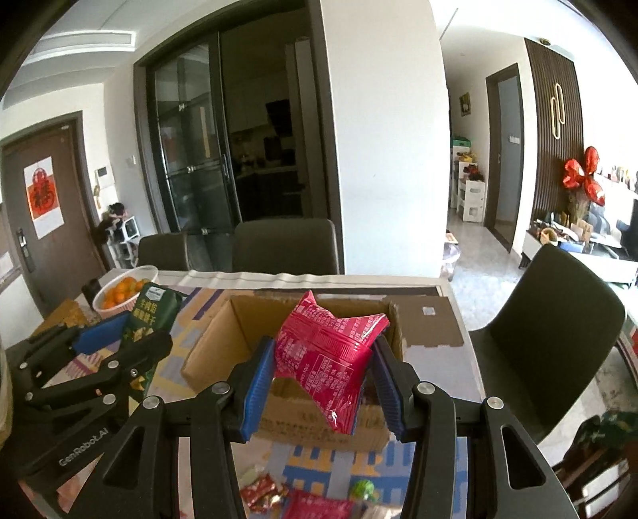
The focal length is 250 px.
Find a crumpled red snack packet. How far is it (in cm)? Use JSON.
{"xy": [327, 355], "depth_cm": 9.8}
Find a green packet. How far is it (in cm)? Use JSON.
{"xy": [152, 311], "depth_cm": 13.6}
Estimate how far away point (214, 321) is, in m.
0.296
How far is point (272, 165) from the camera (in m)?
2.742
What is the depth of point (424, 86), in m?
0.871
